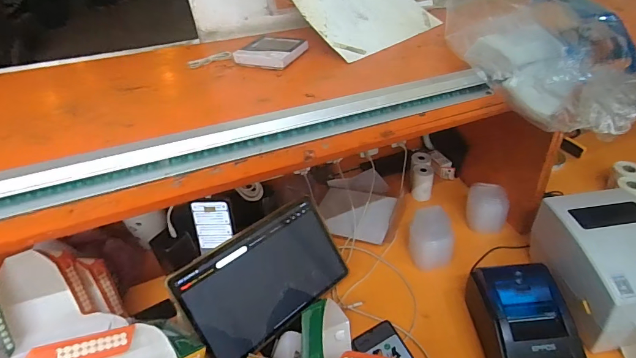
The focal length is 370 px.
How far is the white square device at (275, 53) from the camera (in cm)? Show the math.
Opposite edges: (233, 51), (300, 55)
True span ≈ 11.6 cm
Apparent span = √((300 - 233)² + (55 - 51)²) = 67 px
Depth = focal length × true span / apparent span = 370 × 11.6 / 67 = 64.1 cm
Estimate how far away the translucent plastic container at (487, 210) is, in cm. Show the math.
Opposite edges: (486, 183), (486, 233)
True span ≈ 10.7 cm
Apparent span = 233 - 183 = 50 px
Depth = focal length × true span / apparent span = 370 × 10.7 / 50 = 79.2 cm
